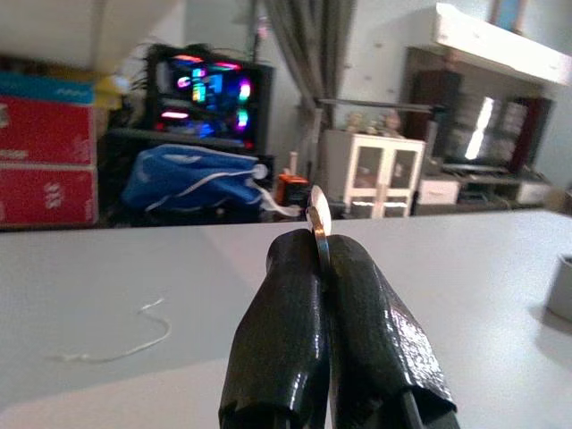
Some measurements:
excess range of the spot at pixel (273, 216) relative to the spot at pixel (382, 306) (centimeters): 81.7
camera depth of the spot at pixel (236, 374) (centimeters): 6.1
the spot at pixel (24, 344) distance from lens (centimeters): 32.9
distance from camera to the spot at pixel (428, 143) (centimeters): 114.3
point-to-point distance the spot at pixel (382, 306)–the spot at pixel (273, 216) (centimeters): 81.9
